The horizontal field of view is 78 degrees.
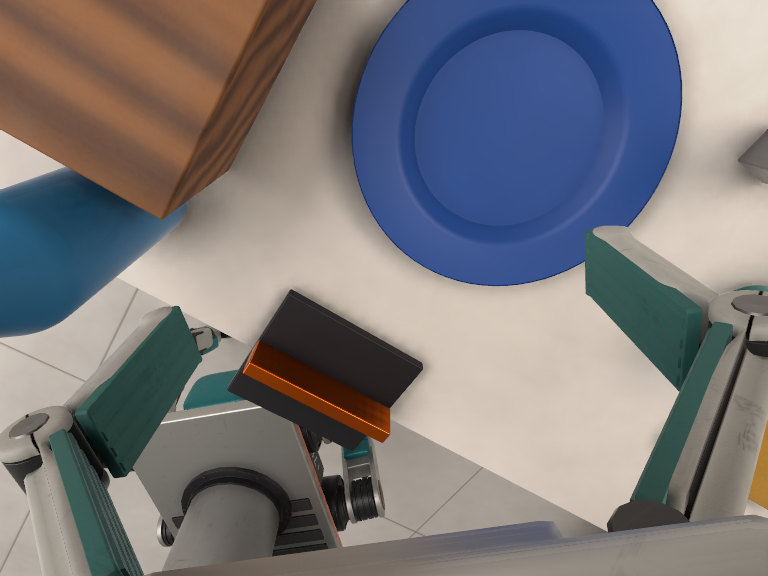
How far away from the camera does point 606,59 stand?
363 mm

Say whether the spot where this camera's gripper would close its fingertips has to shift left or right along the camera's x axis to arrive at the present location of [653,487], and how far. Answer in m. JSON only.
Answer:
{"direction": "right", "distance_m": 0.041}

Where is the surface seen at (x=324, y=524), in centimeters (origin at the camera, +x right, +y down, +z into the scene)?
(-11.1, 44.3, 88.8)

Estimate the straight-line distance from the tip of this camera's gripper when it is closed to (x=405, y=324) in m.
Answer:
0.315

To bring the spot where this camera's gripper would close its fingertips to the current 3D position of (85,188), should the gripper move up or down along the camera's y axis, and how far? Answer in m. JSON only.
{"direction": "up", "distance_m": 0.067}

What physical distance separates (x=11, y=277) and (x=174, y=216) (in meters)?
0.169

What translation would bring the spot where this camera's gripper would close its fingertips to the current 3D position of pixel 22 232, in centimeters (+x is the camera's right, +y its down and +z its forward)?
(-18.7, -3.2, 7.5)

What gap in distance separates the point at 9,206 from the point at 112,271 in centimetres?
7.1

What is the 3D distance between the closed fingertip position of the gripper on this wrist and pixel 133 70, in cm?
19.6

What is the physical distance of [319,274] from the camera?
460mm

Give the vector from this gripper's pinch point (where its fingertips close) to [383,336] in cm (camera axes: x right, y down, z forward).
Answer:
(0.1, 4.7, 31.8)

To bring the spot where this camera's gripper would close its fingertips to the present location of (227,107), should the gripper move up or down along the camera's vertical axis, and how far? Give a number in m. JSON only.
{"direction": "up", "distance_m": 0.112}

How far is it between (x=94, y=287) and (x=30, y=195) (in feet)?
0.202

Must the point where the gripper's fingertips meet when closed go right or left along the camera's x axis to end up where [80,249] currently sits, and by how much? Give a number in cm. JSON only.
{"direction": "left", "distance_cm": 17.4}

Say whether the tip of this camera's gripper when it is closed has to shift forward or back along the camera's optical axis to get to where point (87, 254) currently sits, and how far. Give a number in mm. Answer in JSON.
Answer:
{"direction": "forward", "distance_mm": 106}

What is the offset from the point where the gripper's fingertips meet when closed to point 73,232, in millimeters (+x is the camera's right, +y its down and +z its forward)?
(-177, -35, 100)

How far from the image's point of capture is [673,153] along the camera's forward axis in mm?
409

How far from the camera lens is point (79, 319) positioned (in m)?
1.333

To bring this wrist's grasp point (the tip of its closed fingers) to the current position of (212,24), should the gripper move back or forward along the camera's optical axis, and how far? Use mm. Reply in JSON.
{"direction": "forward", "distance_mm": 71}

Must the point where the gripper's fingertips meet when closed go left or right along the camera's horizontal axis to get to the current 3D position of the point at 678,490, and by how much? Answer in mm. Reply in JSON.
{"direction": "right", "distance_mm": 44}
